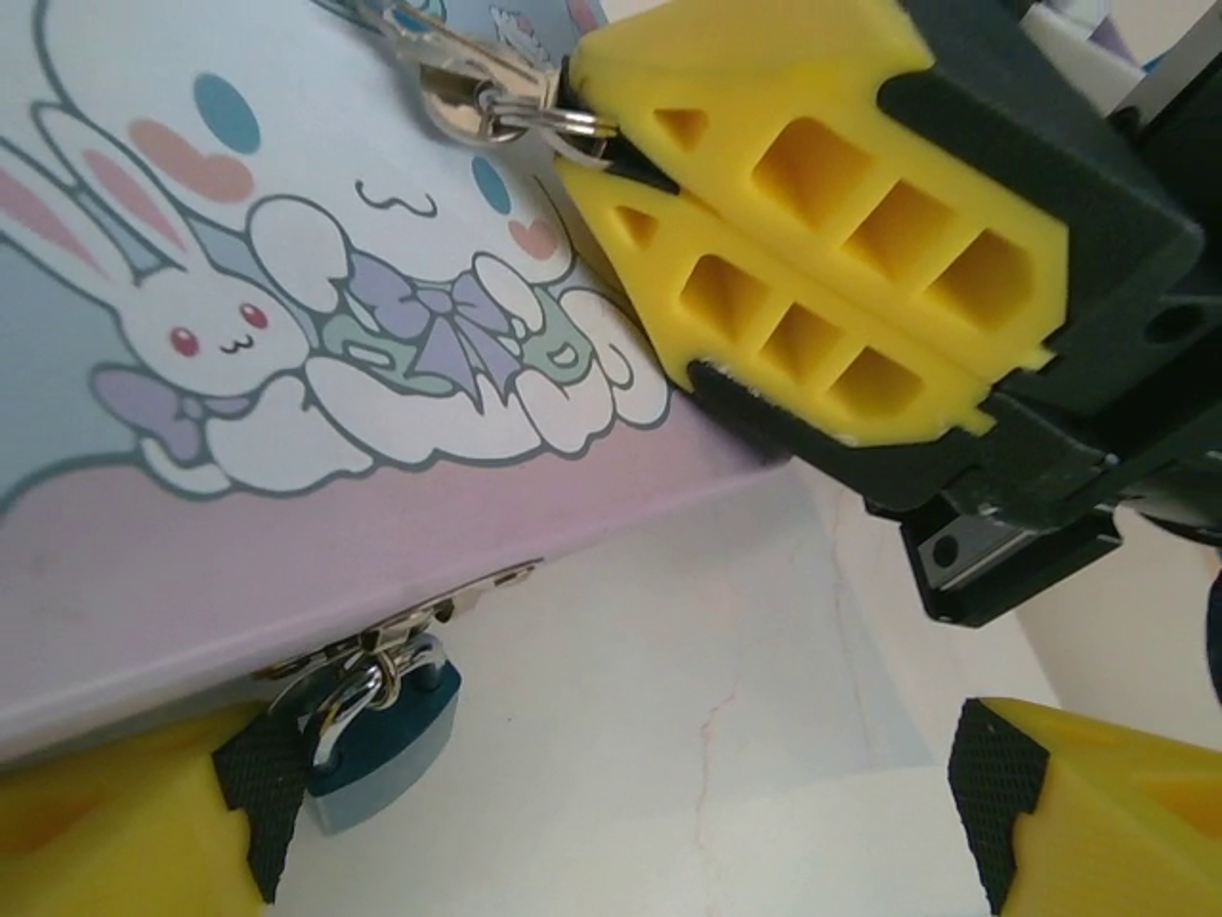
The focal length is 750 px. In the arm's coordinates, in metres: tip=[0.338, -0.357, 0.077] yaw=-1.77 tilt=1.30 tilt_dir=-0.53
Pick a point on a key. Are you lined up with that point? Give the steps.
Key: pixel (468, 100)
Going straight down, the gripper lands at: (361, 822)
Offset right in the picture ~ -0.051 m, ignoring height (the point only appears right of the landing spot because of the viewpoint)
Offset up in the picture ~ 0.057 m
Picture right, in the arm's axes = (cos(yaw), sin(yaw)) = (cos(-1.77), sin(-1.77)) = (-0.198, -0.980)
Picture up, in the arm's axes = (-sin(yaw), cos(yaw)) = (0.980, -0.198)
Move = offset right * picture right + offset up * picture up = -0.051 * (-0.198, -0.980) + 0.057 * (0.980, -0.198) = (0.066, 0.039) m
Target = tip + move = (0.338, -0.357) + (0.066, 0.039) = (0.404, -0.318) m
Length of the move = sqrt(0.066**2 + 0.039**2) = 0.077 m
Lined up (within 0.02 m)? 0.077 >= 0.02, so no
